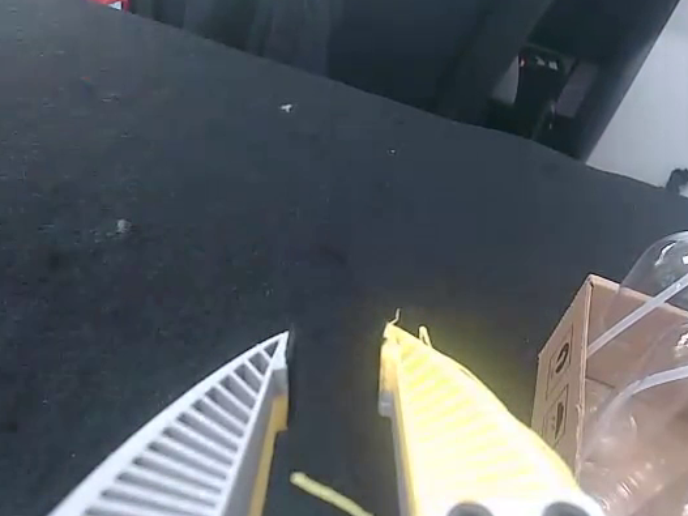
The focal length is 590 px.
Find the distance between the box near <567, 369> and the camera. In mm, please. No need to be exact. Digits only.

232

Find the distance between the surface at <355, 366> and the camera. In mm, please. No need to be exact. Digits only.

252

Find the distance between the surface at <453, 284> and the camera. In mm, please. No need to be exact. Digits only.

296

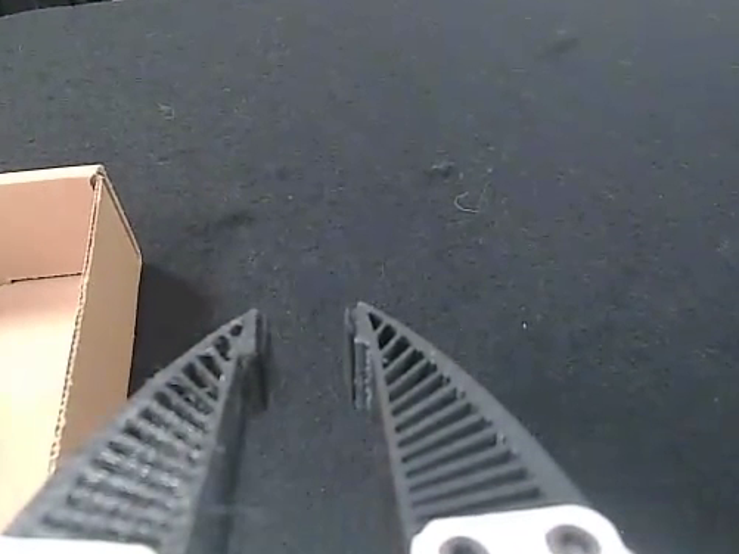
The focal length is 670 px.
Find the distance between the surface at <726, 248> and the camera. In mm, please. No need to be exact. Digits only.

244

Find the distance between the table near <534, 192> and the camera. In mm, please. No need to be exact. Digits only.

265

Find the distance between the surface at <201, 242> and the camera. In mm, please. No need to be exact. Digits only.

259

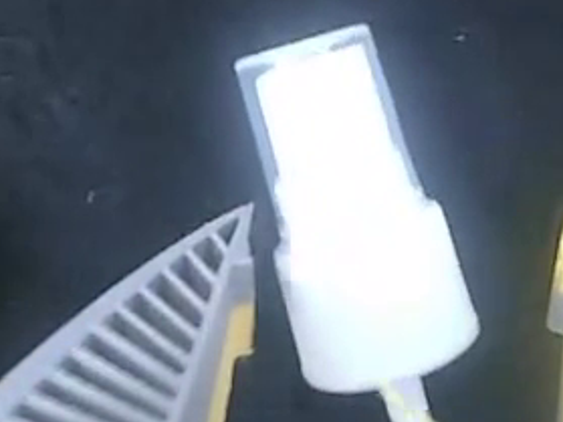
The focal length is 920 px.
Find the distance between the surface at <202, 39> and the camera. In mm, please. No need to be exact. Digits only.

134

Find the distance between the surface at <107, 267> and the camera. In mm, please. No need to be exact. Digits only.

143

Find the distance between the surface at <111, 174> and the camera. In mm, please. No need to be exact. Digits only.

139

